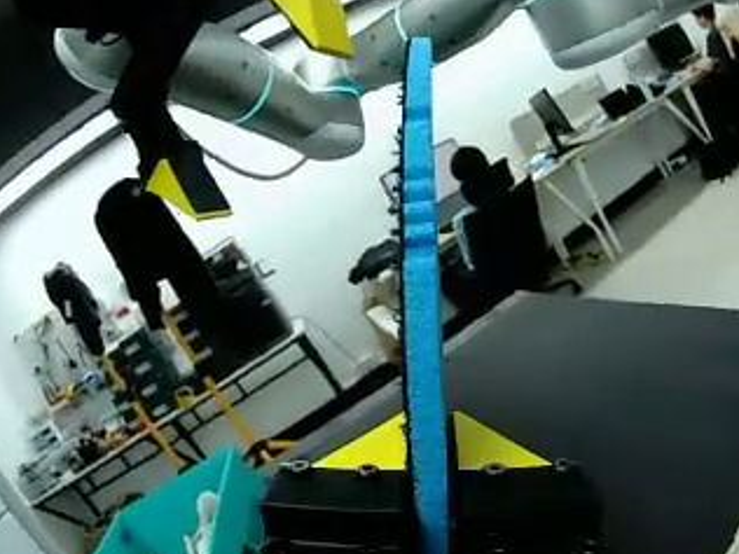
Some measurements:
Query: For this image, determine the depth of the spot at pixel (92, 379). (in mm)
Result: It's roughly 3084 mm from the lens.
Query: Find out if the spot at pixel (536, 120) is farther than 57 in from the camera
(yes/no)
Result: Yes
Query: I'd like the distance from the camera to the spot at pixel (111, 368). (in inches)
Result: It's about 101.7 in away.
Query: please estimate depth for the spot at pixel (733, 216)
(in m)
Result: 2.320 m.
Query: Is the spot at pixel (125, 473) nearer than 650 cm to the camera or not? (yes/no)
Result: Yes
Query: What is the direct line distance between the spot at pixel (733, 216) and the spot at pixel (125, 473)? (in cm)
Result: Roughly 447.2 cm in a straight line.
